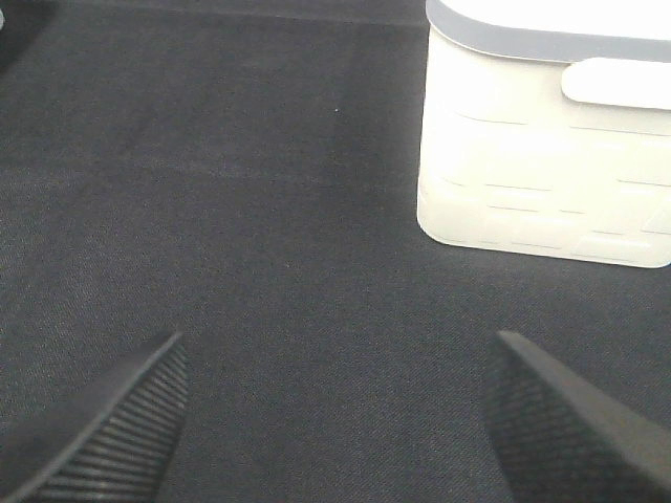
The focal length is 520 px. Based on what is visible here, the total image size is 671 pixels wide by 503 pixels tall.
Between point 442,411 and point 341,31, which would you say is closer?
point 442,411

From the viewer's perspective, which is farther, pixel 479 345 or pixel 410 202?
pixel 410 202

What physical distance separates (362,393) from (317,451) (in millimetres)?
49

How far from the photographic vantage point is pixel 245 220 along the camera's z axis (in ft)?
1.530

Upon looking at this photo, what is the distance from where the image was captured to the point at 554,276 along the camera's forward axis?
1.415ft

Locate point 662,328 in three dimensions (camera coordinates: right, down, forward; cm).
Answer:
(24.7, 7.2, 40.1)

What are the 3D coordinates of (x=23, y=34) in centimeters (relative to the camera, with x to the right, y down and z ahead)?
(-38.8, -24.8, 65.8)

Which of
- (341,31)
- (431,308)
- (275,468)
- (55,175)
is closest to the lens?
(275,468)

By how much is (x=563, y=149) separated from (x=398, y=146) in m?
0.215

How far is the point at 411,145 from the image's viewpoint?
0.534 metres

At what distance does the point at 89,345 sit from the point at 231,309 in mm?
104

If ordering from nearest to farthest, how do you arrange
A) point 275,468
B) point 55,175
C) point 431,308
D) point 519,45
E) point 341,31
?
point 519,45 < point 275,468 < point 431,308 < point 55,175 < point 341,31

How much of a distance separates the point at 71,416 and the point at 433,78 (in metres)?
0.292

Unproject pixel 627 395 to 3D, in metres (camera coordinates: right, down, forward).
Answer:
(0.202, 0.113, 0.367)

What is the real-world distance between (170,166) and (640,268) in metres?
0.428

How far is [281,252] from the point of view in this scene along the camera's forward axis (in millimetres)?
445

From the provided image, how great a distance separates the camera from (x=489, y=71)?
29.8 centimetres

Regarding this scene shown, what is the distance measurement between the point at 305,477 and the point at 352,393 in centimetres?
6.2

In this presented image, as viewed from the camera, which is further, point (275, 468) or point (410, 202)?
point (410, 202)

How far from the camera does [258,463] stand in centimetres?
33.6

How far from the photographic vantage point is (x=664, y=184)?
0.348 meters

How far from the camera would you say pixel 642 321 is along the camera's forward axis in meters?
0.405

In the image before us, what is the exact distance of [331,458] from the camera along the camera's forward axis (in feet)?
1.109
